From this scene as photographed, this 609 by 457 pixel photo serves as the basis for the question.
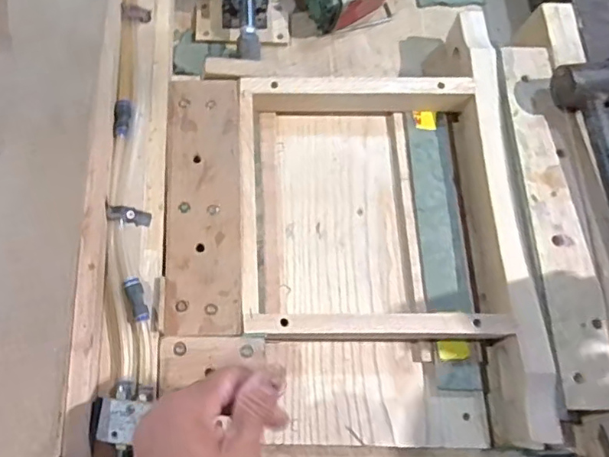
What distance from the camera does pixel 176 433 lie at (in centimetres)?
36.5

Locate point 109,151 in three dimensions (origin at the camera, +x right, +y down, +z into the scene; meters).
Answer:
(-0.197, -0.077, 0.535)

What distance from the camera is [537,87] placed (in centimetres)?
68.6

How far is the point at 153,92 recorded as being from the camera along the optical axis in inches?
23.31

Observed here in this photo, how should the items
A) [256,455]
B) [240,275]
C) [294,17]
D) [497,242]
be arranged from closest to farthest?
[256,455], [240,275], [497,242], [294,17]

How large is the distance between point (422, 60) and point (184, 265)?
0.434 m

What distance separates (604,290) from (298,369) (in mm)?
312

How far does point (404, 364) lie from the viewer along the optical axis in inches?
24.33

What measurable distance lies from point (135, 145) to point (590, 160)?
1.583ft

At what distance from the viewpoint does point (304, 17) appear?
29.37 inches

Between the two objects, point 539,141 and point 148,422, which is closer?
point 148,422

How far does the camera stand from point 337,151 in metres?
0.685

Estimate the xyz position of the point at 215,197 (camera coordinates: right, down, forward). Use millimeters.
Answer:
(-95, -33, 577)

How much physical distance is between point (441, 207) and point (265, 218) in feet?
0.658

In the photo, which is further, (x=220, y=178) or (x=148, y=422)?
(x=220, y=178)

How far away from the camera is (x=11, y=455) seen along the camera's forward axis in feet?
1.289

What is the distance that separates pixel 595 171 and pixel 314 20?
366 mm

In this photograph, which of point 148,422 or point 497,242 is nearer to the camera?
point 148,422

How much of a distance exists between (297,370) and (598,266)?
0.320 m

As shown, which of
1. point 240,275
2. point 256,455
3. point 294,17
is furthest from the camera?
point 294,17

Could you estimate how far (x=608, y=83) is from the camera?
644 mm

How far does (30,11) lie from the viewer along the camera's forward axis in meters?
0.506

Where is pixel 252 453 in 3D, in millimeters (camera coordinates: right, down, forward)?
(-37, 152, 382)
